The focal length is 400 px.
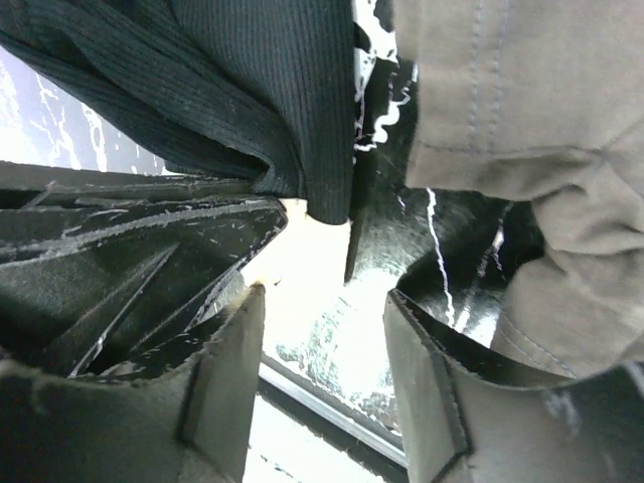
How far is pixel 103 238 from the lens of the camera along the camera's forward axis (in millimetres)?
89

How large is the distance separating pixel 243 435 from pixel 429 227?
0.086 m

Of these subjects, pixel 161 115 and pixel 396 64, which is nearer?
pixel 396 64

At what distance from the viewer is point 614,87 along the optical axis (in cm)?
7.8

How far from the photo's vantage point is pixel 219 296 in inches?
4.88

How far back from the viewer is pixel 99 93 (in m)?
0.129

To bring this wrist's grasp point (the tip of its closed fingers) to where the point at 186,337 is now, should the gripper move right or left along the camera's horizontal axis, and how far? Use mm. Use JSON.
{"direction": "left", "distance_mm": 32}

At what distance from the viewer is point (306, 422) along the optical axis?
23.2cm

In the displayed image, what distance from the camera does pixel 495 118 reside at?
8.3 cm

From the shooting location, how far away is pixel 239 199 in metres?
0.121

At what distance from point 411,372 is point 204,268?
0.211 feet

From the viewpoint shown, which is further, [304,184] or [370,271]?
[370,271]

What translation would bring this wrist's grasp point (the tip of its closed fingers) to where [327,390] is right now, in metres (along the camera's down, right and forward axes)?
(0.056, 0.003, 0.054)

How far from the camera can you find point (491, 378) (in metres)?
0.066

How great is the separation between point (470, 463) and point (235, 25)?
125mm

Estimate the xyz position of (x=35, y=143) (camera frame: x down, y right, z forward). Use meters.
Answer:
(-0.068, -0.194, 0.260)

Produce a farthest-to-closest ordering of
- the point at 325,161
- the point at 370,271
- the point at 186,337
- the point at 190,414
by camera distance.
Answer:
1. the point at 370,271
2. the point at 325,161
3. the point at 186,337
4. the point at 190,414

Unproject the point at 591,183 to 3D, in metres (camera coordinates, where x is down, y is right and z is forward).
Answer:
(-0.014, 0.059, 0.087)

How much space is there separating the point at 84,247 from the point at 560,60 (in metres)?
0.107

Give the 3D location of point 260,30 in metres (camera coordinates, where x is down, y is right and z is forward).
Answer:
(-0.062, -0.019, 0.113)

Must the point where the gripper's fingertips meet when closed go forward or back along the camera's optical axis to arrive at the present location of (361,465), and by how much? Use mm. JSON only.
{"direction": "forward", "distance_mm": 69}

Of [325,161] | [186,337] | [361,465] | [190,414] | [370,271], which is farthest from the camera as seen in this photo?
[361,465]

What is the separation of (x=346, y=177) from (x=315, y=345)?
9.6 centimetres

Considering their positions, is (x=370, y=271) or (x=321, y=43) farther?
(x=370, y=271)

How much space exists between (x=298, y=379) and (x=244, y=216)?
131 millimetres

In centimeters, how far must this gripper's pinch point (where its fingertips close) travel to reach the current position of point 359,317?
2.6

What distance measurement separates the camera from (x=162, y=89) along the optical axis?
127 millimetres
